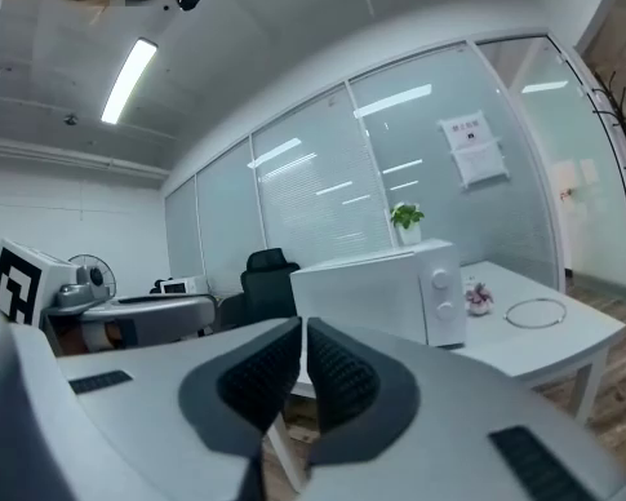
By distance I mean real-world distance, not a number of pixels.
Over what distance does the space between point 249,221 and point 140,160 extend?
2.71m

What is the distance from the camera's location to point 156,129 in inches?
93.96

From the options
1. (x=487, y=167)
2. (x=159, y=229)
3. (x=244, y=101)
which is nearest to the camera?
(x=487, y=167)

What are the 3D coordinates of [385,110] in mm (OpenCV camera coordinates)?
(557, -1036, 1179)

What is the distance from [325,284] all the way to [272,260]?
1.12 metres

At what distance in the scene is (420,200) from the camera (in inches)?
45.84

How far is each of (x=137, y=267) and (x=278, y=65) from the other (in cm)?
344.1

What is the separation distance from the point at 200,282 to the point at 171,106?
2733 millimetres

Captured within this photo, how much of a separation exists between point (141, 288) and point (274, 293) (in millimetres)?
2474

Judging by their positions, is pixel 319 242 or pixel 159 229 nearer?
pixel 319 242

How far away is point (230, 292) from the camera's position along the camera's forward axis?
2.10 m

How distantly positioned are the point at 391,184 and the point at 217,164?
2002 mm

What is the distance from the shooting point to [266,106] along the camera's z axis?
1660 millimetres

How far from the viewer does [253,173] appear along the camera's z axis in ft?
5.90

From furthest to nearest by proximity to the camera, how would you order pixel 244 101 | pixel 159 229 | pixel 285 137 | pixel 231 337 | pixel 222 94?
pixel 159 229 → pixel 222 94 → pixel 244 101 → pixel 285 137 → pixel 231 337

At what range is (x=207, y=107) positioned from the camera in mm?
2155

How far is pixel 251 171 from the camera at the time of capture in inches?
71.51

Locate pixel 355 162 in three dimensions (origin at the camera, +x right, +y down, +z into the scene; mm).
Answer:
(323, -654, 1333)

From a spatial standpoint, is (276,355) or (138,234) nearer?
(276,355)

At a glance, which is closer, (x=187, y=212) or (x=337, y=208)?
(x=337, y=208)

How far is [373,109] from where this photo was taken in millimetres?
1215

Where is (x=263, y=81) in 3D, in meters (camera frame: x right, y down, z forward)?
(-0.560, -1.883, 1.660)

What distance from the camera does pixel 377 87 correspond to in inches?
46.20
